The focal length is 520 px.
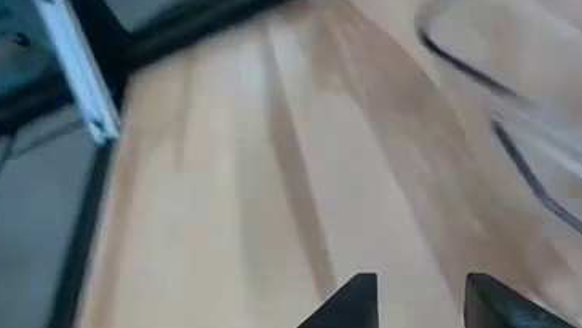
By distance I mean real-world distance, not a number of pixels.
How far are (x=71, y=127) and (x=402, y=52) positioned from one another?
32.2 centimetres

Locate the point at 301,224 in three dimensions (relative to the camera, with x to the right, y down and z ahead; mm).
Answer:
(6, 32, 276)

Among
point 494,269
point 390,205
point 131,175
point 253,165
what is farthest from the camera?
point 131,175

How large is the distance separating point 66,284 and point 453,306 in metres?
0.242

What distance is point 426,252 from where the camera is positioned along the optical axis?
0.737ft

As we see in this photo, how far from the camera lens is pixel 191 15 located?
0.552 m

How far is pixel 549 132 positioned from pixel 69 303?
282mm

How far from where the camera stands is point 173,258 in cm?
30.3

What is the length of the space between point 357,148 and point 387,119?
0.028 m

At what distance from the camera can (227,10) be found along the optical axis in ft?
1.764

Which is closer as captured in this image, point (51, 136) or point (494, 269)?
point (494, 269)

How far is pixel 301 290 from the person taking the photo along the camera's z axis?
24.1 centimetres

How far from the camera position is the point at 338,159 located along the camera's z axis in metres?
0.307

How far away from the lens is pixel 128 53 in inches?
21.62

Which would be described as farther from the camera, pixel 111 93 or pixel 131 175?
pixel 111 93

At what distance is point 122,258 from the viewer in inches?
12.84

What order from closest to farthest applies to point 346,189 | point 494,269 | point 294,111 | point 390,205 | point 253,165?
1. point 494,269
2. point 390,205
3. point 346,189
4. point 253,165
5. point 294,111

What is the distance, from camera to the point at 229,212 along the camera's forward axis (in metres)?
0.314

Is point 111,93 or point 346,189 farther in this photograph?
point 111,93

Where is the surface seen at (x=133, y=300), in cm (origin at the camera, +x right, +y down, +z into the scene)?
(-8.4, 7.4, 29.2)

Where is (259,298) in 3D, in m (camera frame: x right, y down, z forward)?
(-0.014, 0.064, 0.249)

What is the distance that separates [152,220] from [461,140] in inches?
7.79

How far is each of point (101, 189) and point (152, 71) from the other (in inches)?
7.22
